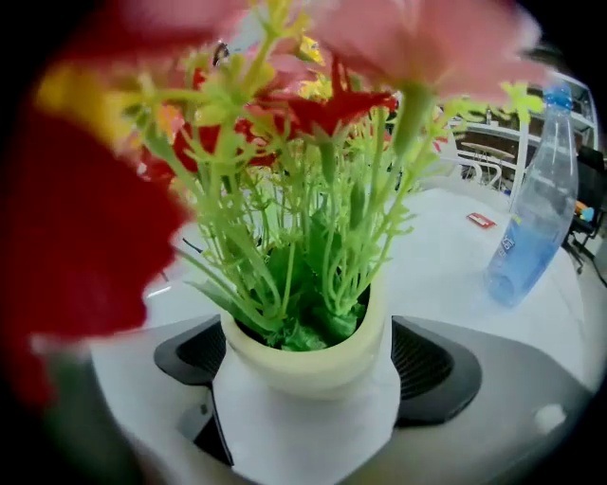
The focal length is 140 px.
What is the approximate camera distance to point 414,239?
19.5cm

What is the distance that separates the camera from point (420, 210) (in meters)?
0.260

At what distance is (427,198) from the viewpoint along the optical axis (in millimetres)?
307

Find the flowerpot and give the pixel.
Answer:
(314,365)

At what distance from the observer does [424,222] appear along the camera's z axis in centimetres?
22.6
